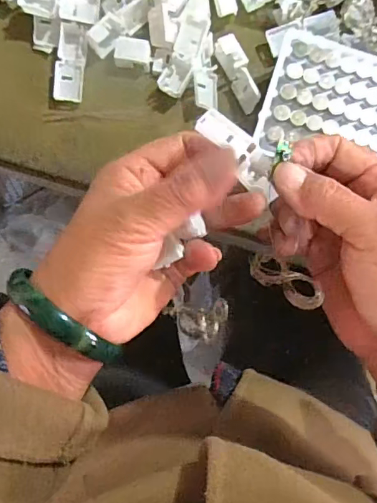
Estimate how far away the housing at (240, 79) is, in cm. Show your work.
Endpoints: (221, 36), (255, 108)
Physical size ≈ 5.8 cm
Size in the image = √((255 - 221)² + (108 - 36)²) = 80 px
Focal length ≈ 470 px
Distance from the camera = focal length · physical size / size in the image = 470 · 5.8 / 80 = 34.1 cm
